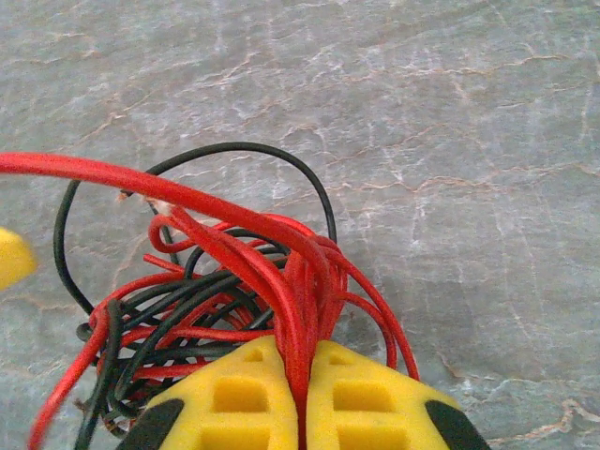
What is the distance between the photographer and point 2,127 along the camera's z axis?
0.289 metres

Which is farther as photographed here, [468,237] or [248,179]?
[248,179]

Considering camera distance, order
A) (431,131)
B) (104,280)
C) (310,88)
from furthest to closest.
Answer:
(104,280)
(310,88)
(431,131)

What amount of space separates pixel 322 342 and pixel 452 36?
0.162 m

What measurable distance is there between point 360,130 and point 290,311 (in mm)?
128

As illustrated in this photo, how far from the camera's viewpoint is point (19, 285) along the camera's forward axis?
9.59 inches

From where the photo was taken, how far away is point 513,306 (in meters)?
0.143

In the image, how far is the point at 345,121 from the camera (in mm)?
185

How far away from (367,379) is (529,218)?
0.374 ft

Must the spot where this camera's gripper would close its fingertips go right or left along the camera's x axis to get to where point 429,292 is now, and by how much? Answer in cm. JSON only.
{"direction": "right", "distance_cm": 5.3}

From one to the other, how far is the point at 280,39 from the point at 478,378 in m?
0.198

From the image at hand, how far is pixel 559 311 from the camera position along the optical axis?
137mm

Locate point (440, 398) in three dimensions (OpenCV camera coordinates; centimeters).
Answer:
(2.4, 3.1, 6.4)

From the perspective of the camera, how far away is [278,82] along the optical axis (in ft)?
0.672

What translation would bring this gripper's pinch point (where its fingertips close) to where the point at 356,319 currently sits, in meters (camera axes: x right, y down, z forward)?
(0.023, 0.008, 0.069)

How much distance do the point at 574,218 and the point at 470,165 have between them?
4.4cm

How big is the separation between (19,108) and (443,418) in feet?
1.173

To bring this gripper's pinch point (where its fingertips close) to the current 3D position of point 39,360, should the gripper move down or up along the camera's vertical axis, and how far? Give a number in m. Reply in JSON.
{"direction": "down", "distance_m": 0.050}

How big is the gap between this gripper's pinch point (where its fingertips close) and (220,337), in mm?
33

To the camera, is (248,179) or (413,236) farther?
(248,179)

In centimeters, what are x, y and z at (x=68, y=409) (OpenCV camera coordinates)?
(-13.4, 10.7, 20.8)

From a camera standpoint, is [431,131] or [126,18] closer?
[431,131]

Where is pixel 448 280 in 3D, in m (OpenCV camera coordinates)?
(0.061, 0.025, 0.153)

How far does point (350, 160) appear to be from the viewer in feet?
0.590

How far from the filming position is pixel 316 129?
190mm

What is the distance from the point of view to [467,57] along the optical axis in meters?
0.170

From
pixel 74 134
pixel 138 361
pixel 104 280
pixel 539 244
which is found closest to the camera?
pixel 138 361
